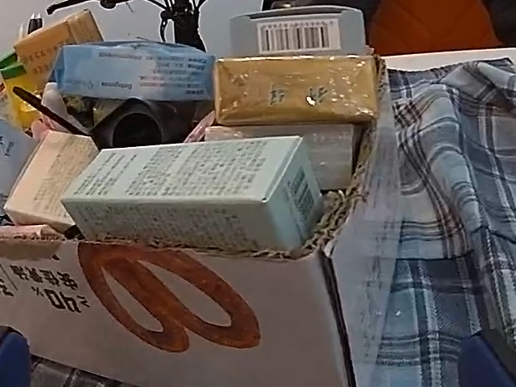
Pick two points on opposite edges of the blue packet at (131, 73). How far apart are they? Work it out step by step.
Physical span ≈ 2.6 cm
Endpoints: (131, 98), (133, 40)
Span in pixels = sqrt((133 - 131)^2 + (98 - 40)^2) = 58 px
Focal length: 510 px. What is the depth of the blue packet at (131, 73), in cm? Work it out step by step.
Distance from the camera = focal length * physical span / span in pixels = 510 * 2.6 / 58 = 22.9 cm
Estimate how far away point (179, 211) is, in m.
0.139
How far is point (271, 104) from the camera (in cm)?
16.0
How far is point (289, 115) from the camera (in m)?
0.161
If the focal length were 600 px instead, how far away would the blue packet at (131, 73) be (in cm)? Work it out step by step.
Distance from the camera = focal length * physical span / span in pixels = 600 * 2.6 / 58 = 26.9 cm
